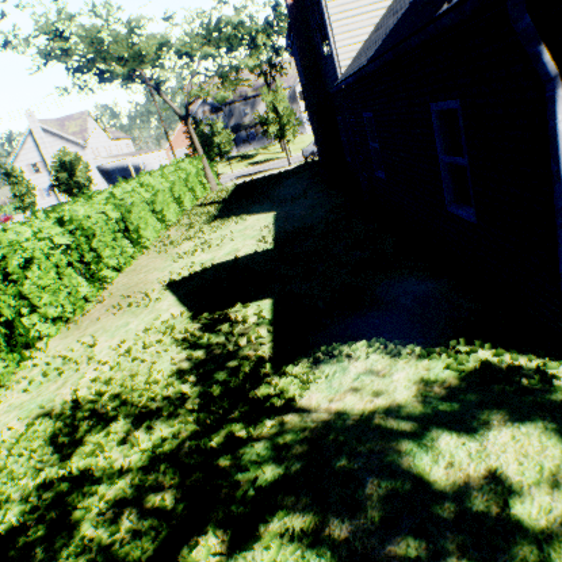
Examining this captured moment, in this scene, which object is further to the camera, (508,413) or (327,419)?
(327,419)

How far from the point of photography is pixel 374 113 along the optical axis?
949 centimetres

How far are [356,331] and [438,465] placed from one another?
285 cm

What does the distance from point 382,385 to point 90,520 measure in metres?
2.93

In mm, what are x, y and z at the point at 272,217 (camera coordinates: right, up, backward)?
(-220, 2258, -15246)

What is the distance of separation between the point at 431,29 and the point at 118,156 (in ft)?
229

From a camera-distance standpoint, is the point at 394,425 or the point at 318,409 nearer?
the point at 394,425

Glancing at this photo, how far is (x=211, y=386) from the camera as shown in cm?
578

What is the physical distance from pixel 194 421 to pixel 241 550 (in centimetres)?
220

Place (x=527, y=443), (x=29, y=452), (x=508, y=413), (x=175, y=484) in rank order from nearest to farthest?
(x=527, y=443) → (x=508, y=413) → (x=175, y=484) → (x=29, y=452)

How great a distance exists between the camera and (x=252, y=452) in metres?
4.17

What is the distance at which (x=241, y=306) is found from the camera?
8.22m

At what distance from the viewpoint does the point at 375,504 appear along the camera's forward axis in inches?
118

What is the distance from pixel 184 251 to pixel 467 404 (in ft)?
38.7

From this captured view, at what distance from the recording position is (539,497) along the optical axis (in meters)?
2.63

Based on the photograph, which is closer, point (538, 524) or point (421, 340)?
point (538, 524)

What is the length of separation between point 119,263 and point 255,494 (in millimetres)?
11696

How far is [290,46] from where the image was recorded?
24589 mm

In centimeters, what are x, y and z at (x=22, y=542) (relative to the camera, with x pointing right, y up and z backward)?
(-226, -230, -413)

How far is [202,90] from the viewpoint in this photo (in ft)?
97.3

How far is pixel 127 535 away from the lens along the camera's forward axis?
378 centimetres

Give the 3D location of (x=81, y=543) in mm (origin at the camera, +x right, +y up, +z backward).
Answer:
(-1627, -2173, -3829)

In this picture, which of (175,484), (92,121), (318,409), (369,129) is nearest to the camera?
(175,484)
